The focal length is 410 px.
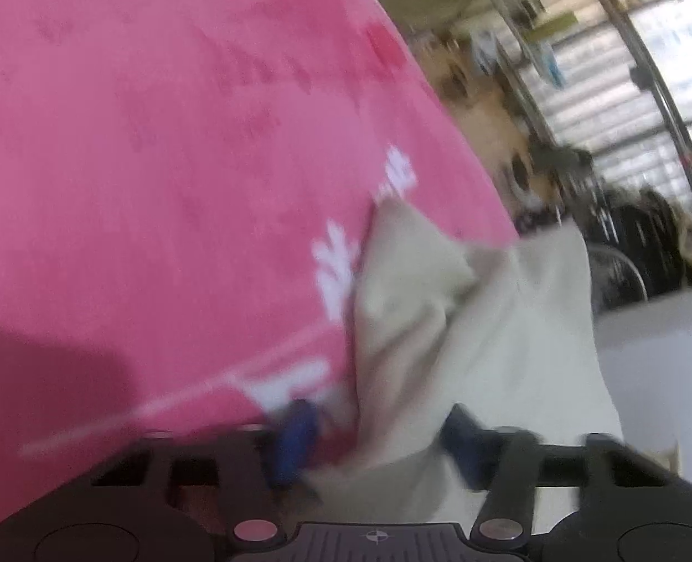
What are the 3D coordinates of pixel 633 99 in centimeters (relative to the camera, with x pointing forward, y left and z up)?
(182.0, -162.9, 111.0)

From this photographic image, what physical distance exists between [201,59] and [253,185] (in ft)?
0.223

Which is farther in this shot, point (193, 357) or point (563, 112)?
point (563, 112)

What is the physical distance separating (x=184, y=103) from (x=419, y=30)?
171.8cm

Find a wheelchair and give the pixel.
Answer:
(630, 235)

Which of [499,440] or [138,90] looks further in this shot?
[138,90]

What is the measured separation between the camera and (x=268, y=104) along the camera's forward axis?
0.589ft

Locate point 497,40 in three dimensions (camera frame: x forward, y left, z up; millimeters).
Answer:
(2061, -863, 1466)

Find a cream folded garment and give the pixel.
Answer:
[466, 336]

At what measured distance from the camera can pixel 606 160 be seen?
2058mm

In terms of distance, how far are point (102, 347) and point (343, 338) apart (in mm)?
94

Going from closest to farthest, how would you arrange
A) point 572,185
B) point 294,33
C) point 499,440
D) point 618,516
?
point 618,516, point 499,440, point 294,33, point 572,185

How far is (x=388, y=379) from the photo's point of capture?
14.7 centimetres

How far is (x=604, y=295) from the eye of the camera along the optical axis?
51.54 inches

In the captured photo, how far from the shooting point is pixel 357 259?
0.186 meters

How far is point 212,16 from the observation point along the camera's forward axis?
17.0 cm

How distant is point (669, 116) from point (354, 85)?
2.529 m

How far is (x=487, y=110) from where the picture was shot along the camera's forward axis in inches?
74.48

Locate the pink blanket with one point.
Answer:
(128, 169)

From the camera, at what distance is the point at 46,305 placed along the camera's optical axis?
0.098m
